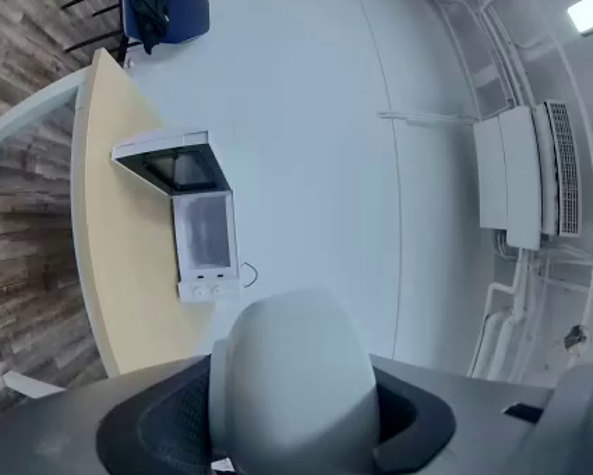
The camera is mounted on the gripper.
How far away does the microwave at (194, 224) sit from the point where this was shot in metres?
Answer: 0.71m
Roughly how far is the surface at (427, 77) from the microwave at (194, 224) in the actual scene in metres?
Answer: 2.15m
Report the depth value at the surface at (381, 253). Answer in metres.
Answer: 1.47m
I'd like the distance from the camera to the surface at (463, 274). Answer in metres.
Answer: 1.69m
